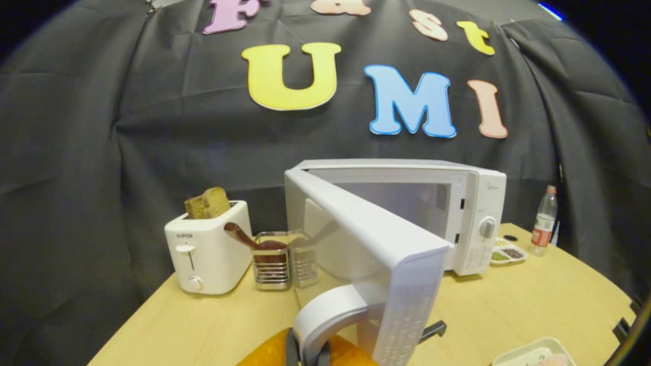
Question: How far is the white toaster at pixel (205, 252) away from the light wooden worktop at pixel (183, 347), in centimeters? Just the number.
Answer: 20.5

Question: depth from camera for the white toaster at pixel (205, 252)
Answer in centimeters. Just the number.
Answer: 39.3

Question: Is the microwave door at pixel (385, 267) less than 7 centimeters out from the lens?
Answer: No

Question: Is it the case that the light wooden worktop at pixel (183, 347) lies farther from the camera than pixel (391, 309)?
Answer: Yes

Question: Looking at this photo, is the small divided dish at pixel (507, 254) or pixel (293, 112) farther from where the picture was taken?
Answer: pixel (293, 112)

